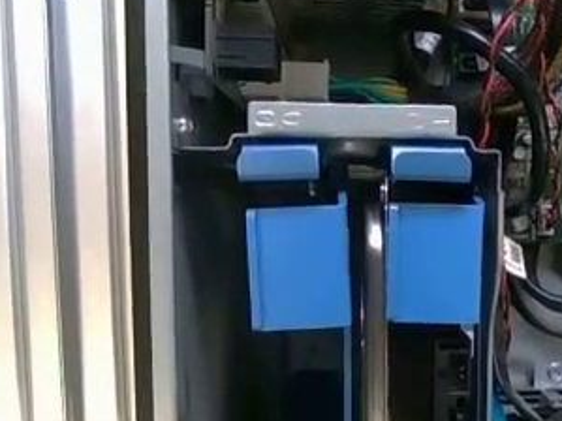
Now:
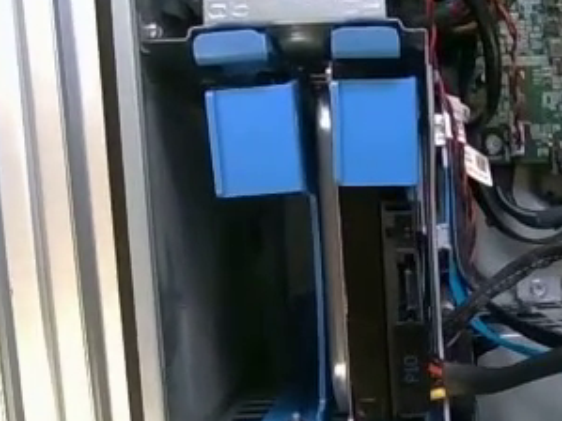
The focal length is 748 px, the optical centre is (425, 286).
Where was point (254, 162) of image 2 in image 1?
[297, 293]
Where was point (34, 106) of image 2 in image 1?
[21, 151]
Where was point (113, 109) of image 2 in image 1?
[140, 234]
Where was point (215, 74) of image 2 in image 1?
[257, 187]
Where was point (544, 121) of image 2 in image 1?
out of view
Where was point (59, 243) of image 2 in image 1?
[40, 302]
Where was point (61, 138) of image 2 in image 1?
[48, 187]
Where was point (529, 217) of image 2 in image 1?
[554, 302]
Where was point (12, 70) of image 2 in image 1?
out of view
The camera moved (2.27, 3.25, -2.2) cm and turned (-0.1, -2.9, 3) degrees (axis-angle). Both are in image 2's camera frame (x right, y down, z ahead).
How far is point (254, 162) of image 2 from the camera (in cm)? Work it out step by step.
In image 1: (297, 293)
Lens distortion: small
Without the rotation = (297, 293) rotated by (0.1, 2.9, -3) degrees = (336, 297)
Disparity in y = 297 - 162 = 135 px
Pixels from centre = 297 - 286 = 11 px
Depth = (focal length × move down - pixels from centre × move ahead) / disparity = (748 × 3.25 - 11 × (-2.2)) / 135 = (2431 - (-24.2)) / 135 = 2455.2 / 135 = 18.2 cm
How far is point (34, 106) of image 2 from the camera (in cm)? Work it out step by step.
In image 1: (21, 151)
Lens distortion: small
Without the rotation = (21, 151) rotated by (0.1, 2.9, -3) degrees = (62, 173)
Disparity in y = 173 - 106 = 67 px
Pixels from centre = 173 - 286 = -113 px
Depth = (focal length × move down - pixels from centre × move ahead) / disparity = (748 × 3.25 - (-113) × (-2.2)) / 67 = (2431 - 248.6) / 67 = 2182.4 / 67 = 32.6 cm
